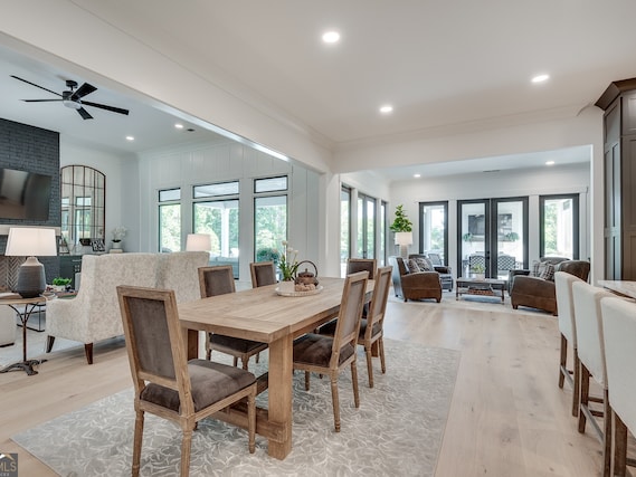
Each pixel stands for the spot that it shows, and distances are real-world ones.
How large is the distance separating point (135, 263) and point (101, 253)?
15.9 feet

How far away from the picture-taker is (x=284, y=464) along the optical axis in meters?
1.77

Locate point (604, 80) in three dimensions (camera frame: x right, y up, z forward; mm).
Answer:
(3095, 1710, 3834)

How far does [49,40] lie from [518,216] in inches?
361

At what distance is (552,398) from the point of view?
2594 millimetres

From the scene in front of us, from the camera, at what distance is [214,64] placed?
10.9 feet

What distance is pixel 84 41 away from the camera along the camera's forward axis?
236 centimetres

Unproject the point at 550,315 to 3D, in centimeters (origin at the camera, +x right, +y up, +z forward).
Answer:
(360, -120, 546)

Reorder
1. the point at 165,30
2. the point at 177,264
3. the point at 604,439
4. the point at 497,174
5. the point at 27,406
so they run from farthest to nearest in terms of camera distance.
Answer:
the point at 497,174, the point at 177,264, the point at 165,30, the point at 27,406, the point at 604,439

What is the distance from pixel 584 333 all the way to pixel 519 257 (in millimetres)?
7189

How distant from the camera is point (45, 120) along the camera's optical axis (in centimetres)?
553

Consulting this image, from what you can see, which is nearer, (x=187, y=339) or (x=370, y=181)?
(x=187, y=339)

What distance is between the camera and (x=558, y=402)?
2.52 metres

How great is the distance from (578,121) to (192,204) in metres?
6.61

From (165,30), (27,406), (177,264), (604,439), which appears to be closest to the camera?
(604,439)

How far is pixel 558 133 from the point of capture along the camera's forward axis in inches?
185

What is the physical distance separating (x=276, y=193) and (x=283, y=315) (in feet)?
15.1

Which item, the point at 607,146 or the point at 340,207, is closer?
the point at 607,146

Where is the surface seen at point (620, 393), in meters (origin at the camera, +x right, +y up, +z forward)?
(1.23, -0.63, 1.45)

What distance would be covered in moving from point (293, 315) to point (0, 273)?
251 inches

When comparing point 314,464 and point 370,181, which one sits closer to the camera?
point 314,464

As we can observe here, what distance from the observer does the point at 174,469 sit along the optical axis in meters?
1.70

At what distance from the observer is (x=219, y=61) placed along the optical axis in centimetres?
331
